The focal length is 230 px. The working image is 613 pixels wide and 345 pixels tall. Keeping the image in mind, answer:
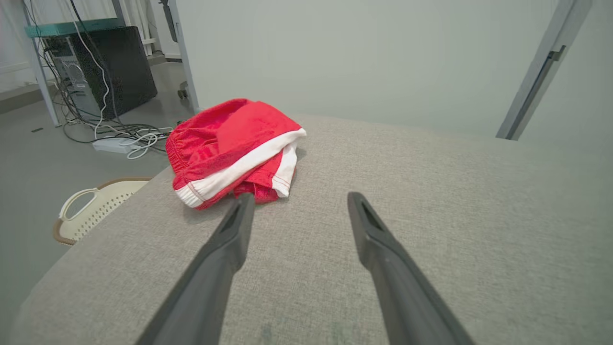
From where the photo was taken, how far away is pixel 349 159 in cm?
30.9

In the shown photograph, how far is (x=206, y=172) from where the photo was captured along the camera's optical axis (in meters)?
0.217

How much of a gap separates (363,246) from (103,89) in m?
1.802

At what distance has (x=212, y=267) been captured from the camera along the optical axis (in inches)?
2.73

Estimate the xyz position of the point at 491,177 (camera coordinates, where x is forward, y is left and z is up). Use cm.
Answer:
(27.7, -22.5, 0.9)

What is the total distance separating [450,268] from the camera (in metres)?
0.184

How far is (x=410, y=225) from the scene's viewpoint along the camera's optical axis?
21.7cm

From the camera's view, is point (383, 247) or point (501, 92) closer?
point (383, 247)

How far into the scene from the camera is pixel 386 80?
25.00 inches

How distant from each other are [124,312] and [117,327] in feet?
0.035

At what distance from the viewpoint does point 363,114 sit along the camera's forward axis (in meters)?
0.707

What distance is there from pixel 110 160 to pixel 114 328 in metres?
1.204

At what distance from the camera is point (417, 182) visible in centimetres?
26.7

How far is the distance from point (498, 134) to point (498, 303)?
2.169 feet

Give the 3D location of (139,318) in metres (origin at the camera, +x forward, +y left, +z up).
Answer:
(0.164, 0.121, -0.097)

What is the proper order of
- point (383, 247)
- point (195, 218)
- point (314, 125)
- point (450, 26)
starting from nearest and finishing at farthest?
point (383, 247)
point (195, 218)
point (314, 125)
point (450, 26)

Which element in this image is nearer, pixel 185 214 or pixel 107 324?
pixel 107 324
